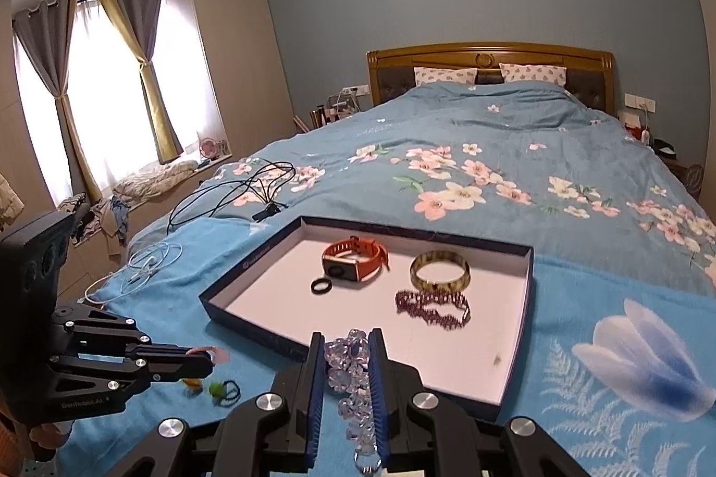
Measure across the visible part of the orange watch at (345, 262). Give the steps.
Physical size ≈ 7.0 cm
Endpoints: (324, 271), (384, 247)
Size in pixels = sqrt((384 - 324)^2 + (271 - 247)^2) = 65 px
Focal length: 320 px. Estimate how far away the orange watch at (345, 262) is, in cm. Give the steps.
Depth = focal length * physical size / size in pixels = 320 * 7.0 / 65 = 34.5 cm
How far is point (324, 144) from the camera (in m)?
1.255
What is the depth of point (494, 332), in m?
0.247
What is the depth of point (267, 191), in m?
0.963
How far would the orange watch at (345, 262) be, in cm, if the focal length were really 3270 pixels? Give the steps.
Depth = focal length * physical size / size in pixels = 3270 * 7.0 / 65 = 352.2 cm
